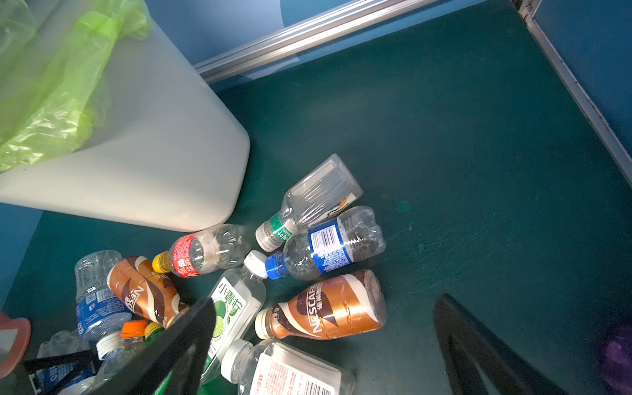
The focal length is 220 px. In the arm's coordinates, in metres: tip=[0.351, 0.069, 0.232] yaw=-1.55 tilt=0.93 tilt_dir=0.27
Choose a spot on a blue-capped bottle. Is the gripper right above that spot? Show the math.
Blue-capped bottle: pixel (345, 240)
Spot straight below the gripper: (363, 295)
Gap right in the image ≈ -0.016 m
Gap up in the image ≈ 0.054 m
Image right, in the arm's axes = (cos(yaw), sin(yaw)) = (cos(-1.55), sin(-1.55)) = (0.021, -1.000)
Image up, in the arm's axes = (-sin(yaw), cos(yaw)) = (1.000, 0.021)
Move = gap right · image right + gap up · image up = -0.016 · (0.021, -1.000) + 0.054 · (1.000, 0.021) = (0.054, 0.017) m
New position = tip + move = (0.351, 0.069) + (0.054, 0.017) = (0.405, 0.086) m
Distance to move = √(0.054² + 0.017²) = 0.057 m
Lined up (within 0.02 m)? 0.057 ≥ 0.02, so no
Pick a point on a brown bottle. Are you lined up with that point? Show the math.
Brown bottle: pixel (339, 307)
Spot straight below the gripper: (363, 295)
Gap right in the image ≈ -0.026 m
Gap up in the image ≈ -0.010 m
Image right, in the arm's axes = (cos(yaw), sin(yaw)) = (cos(-1.55), sin(-1.55)) = (0.021, -1.000)
Image up, in the arm's axes = (-sin(yaw), cos(yaw)) = (1.000, 0.021)
Move = gap right · image right + gap up · image up = -0.026 · (0.021, -1.000) + (-0.010) · (1.000, 0.021) = (-0.011, 0.026) m
New position = tip + move = (0.351, 0.069) + (-0.011, 0.026) = (0.340, 0.095) m
Distance to move = √((-0.011)² + 0.026²) = 0.028 m
Lined up (within 0.02 m)? 0.028 ≥ 0.02, so no
